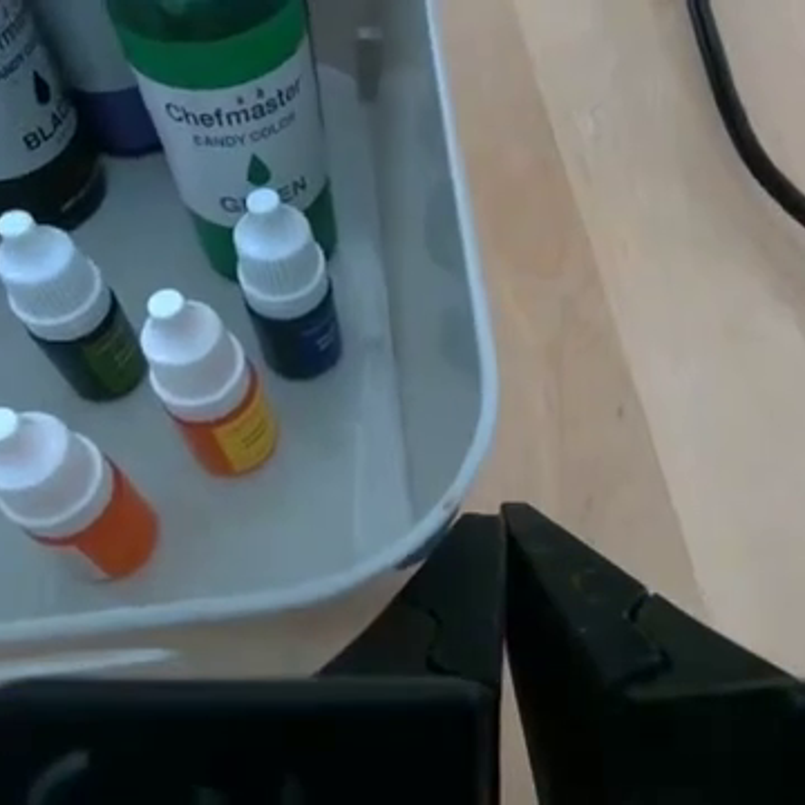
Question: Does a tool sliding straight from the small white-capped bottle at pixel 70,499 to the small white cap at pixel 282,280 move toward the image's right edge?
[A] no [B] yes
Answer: B

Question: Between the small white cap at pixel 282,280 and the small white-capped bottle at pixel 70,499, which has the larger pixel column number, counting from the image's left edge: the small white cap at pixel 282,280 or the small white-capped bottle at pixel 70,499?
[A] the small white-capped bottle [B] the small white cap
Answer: B

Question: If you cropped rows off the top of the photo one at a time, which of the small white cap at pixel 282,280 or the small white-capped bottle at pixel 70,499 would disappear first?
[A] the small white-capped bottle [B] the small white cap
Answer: B

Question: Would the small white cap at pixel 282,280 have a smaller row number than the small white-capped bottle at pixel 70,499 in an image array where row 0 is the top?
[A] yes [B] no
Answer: A

